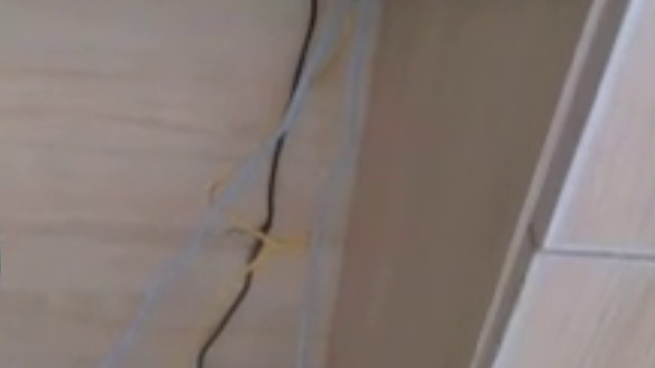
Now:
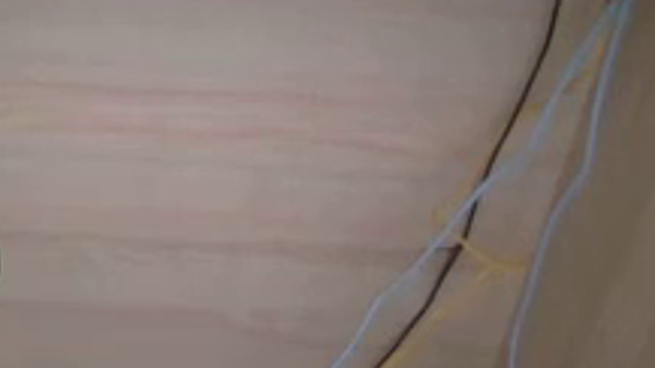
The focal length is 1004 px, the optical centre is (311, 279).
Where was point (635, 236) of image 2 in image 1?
[382, 214]
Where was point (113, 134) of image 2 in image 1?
out of view
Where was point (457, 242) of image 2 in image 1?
[263, 222]
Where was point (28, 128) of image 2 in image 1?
out of view
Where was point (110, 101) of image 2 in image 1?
out of view
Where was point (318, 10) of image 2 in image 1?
out of view
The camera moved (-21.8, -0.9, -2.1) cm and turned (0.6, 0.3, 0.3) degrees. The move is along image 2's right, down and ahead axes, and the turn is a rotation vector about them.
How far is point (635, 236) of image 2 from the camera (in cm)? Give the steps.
Match in image 1: (382, 214)
Lens distortion: small
Corrected for the turn = (382, 214) rotated by (-0.6, -0.3, -0.3) degrees = (376, 224)
Disparity in x = 376 − 635 = -259 px
Pixels from centre = 376 − 311 = 65 px
Depth = (focal length × move right − pixels from centre × move ahead) / disparity = (1004 × (-21.8) − 65 × (-2.1)) / (-259) = (-21887.2 − (-136.5)) / (-259) = -21750.7 / (-259) = 84.0 cm
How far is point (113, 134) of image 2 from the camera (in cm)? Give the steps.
Match in image 1: out of view, so can't triangulate
Depth ≈ 97.5 cm
